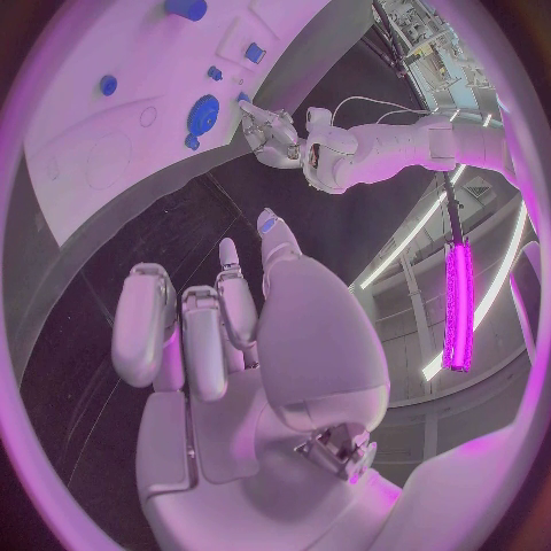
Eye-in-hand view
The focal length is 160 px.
From the camera's point of view, is the spot at (297, 215) or the spot at (176, 139) farther away?
the spot at (297, 215)
Does the spot at (327, 255) fall at a range of less than 70 cm from the camera?
no
From the camera's point of view, is the spot at (404, 335) or the spot at (240, 207) farther away?
the spot at (404, 335)
